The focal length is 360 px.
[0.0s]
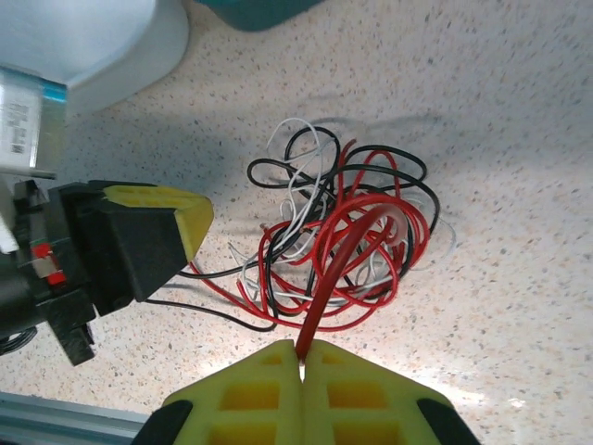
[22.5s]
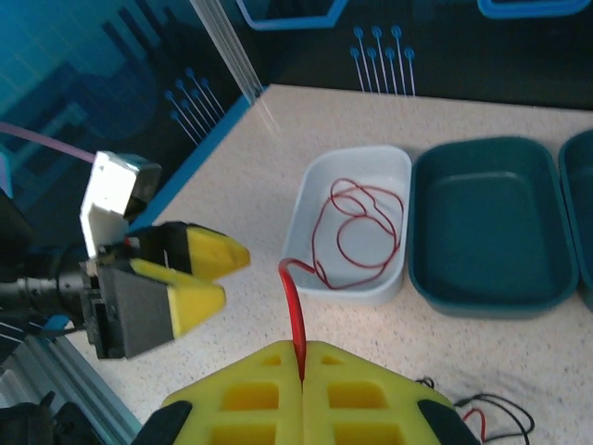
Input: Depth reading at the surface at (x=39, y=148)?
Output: Roughly 620 mm
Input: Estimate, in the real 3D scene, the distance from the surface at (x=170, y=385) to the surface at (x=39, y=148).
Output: Roughly 459 mm
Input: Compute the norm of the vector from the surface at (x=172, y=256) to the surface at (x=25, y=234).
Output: Roughly 111 mm
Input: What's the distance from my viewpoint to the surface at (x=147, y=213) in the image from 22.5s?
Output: Roughly 788 mm
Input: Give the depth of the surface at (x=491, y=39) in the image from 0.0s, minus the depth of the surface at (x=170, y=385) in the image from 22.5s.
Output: -270 mm
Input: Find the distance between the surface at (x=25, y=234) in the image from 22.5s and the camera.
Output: Roughly 265 mm
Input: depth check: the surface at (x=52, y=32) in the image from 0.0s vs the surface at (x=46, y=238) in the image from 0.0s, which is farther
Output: The surface at (x=52, y=32) in the image from 0.0s
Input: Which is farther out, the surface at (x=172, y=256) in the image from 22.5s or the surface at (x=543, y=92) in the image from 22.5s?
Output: The surface at (x=543, y=92) in the image from 22.5s
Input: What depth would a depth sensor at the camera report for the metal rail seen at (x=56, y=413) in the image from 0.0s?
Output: Roughly 339 mm
